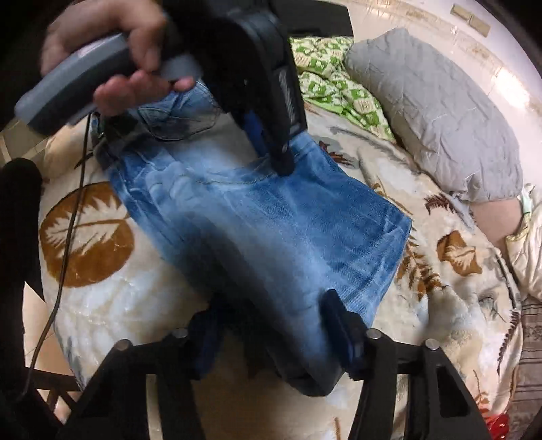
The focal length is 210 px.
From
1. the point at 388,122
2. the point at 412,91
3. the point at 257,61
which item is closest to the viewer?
the point at 257,61

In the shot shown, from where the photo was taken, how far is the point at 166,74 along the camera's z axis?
0.075 meters

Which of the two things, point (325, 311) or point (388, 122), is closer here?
point (325, 311)

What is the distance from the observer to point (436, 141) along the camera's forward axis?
291 mm

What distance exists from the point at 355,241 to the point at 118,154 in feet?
0.739

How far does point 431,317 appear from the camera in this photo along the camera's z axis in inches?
5.92

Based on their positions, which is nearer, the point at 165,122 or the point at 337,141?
the point at 165,122

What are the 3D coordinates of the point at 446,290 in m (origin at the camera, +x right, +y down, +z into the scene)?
(0.176, 0.053, 0.155)

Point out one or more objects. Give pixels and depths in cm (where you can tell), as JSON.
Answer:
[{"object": "cream leaf-print blanket", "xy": [450, 325]}, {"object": "green-and-cream patterned cloth", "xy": [335, 81], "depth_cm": 41.0}, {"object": "folded blue jeans", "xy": [271, 223]}, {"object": "thin black cable", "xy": [62, 272]}, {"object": "grey quilted pillow", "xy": [437, 111]}]

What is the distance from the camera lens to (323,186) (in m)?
0.178

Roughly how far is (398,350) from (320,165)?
0.534 feet

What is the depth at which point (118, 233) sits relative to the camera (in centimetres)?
12.5

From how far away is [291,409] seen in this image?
93mm

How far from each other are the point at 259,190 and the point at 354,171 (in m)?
0.167

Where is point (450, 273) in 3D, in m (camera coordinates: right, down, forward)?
(0.234, 0.047, 0.201)

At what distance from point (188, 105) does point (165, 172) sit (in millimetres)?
128

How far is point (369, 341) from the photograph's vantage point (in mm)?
70

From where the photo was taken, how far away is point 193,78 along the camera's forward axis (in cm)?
8.8
